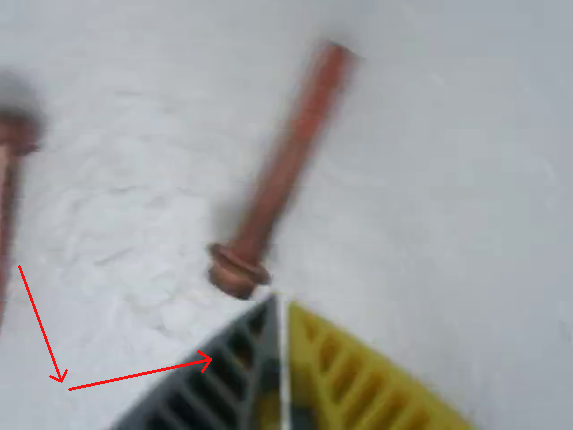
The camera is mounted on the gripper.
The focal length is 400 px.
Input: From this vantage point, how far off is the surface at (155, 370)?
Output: 22.3 centimeters
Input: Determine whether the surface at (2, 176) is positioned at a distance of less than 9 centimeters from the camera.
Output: No
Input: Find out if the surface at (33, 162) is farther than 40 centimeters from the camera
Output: No
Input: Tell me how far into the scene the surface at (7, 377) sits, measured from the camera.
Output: 21.0 centimeters
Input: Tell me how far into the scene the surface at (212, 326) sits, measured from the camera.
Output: 22.9 centimeters
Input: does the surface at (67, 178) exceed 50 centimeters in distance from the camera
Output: No
